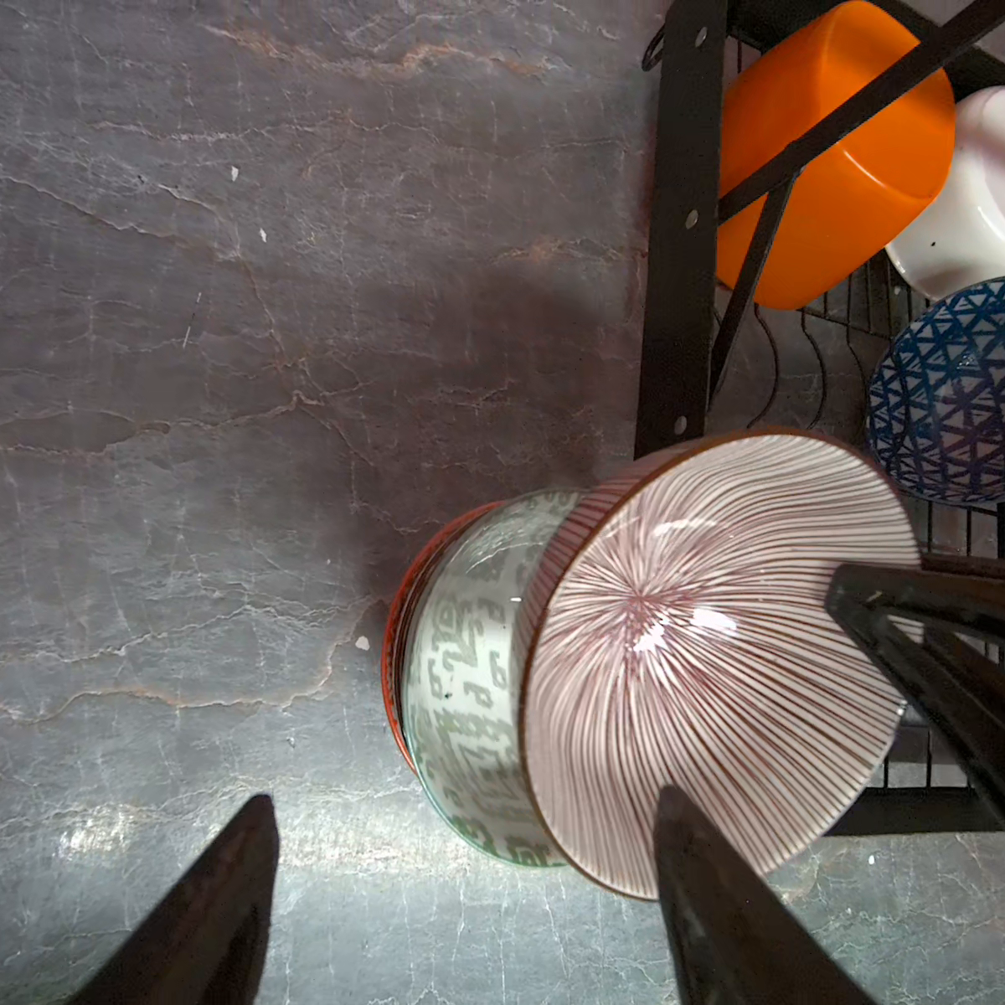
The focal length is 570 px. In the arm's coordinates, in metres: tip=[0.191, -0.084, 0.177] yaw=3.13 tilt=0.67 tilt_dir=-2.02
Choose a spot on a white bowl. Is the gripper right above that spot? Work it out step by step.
White bowl: at (1000, 221)
Where the gripper would land: (348, 669)
Offset right in the image ≈ 0.336 m
Offset up in the image ≈ 0.218 m
Image right, in the arm's axes = (cos(yaw), sin(yaw)) = (cos(3.13), sin(3.13)) = (-1.000, 0.012)
Image up, in the arm's axes = (-sin(yaw), cos(yaw)) = (-0.012, -1.000)
Move = offset right × image right + offset up × image up = 0.336 × (-1.000, 0.012) + 0.218 × (-0.012, -1.000) = (-0.339, -0.214) m
Target = tip + move = (0.191, -0.084) + (-0.339, -0.214) = (-0.148, -0.298) m
Distance to move = √((-0.339)² + (-0.214)²) = 0.401 m
Lined up (within 0.02 m)? 0.401 ≥ 0.02, so no
